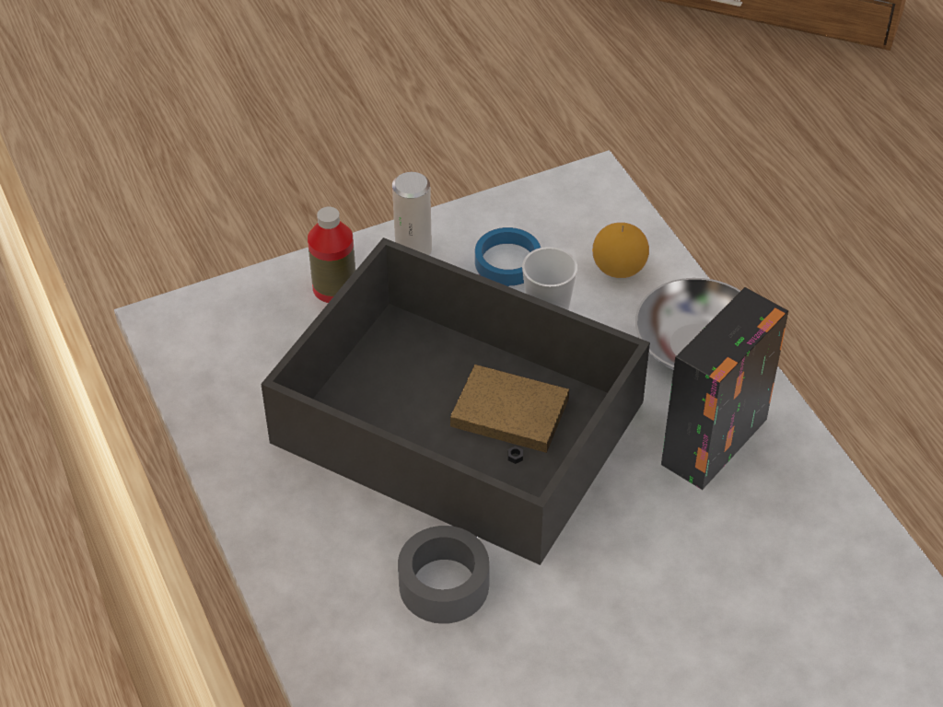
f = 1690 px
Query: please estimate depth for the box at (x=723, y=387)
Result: 2.0 m, roughly.
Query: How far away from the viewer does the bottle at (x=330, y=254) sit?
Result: Depth: 2.3 m.
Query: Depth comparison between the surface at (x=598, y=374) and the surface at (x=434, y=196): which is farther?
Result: I'd go with the surface at (x=434, y=196).
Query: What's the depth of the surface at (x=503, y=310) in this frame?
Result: Its depth is about 2.3 m.
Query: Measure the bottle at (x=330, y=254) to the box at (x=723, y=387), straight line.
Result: I get 0.6 m.
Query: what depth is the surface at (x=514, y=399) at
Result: Around 2.2 m.
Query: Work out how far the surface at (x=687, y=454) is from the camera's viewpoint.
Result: That's 2.1 m.
